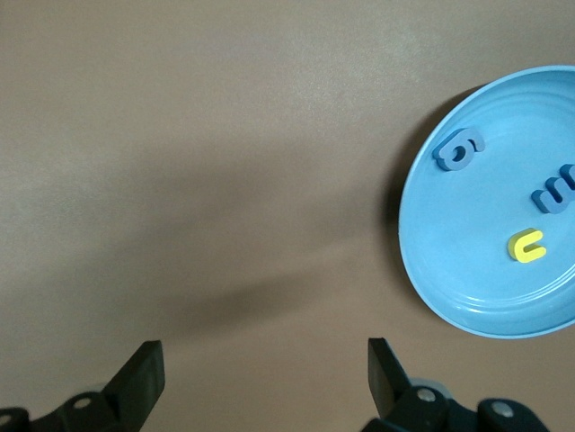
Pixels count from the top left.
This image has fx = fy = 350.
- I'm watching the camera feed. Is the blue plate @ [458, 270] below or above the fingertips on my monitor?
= above
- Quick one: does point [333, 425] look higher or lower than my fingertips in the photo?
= lower
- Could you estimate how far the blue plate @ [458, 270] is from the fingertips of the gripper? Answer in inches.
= 7.1
